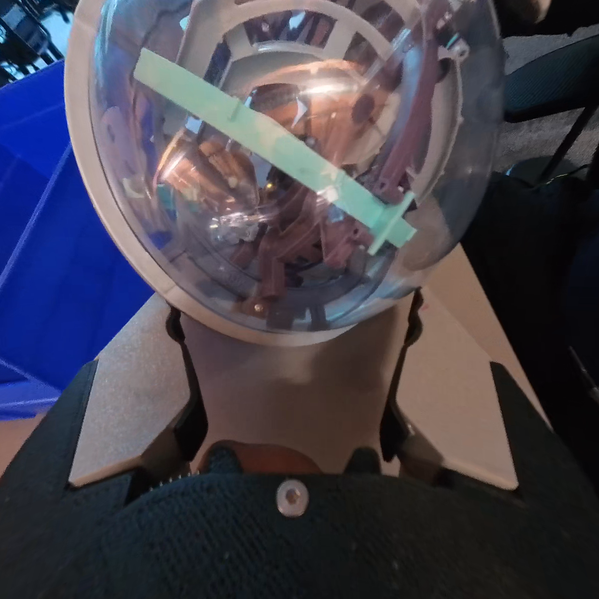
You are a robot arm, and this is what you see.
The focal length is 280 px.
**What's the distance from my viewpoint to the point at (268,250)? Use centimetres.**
8.0

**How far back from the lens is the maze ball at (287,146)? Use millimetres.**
64

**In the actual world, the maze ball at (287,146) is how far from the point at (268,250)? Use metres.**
0.027

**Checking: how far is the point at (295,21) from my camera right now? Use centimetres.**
7.1

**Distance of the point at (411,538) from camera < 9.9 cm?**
yes

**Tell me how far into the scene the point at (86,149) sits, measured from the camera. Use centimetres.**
7.3

